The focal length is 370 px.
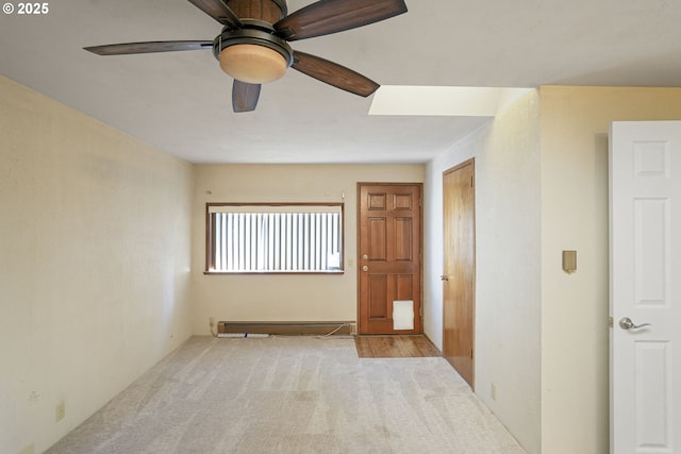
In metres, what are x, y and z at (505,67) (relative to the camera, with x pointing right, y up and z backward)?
(0.87, 0.84, -1.97)

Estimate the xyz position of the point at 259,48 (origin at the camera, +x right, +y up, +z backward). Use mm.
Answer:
(-264, 580, -1217)

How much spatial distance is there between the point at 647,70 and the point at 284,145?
286 cm

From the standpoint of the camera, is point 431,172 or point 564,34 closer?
point 564,34

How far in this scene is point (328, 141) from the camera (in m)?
3.68

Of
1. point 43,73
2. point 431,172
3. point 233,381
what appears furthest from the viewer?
point 431,172

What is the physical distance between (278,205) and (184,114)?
7.84 ft

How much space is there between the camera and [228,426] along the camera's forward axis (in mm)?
2689

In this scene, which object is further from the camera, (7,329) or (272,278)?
(272,278)

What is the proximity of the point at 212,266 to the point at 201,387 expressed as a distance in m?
2.05

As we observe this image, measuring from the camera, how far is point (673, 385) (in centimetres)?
204

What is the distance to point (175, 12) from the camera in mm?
1468

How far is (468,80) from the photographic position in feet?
7.05

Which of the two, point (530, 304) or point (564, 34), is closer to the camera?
point (564, 34)

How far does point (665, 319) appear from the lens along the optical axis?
2.04m

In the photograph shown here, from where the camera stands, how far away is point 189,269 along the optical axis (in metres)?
4.96

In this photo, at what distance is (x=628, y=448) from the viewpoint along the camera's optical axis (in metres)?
2.05

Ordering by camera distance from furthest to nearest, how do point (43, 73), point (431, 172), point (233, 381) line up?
point (431, 172)
point (233, 381)
point (43, 73)

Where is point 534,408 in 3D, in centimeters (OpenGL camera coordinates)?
(117, -110, -226)

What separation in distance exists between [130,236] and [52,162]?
3.68 ft

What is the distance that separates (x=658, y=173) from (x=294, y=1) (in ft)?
6.87

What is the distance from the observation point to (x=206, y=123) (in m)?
3.05

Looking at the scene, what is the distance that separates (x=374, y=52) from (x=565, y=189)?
1394mm
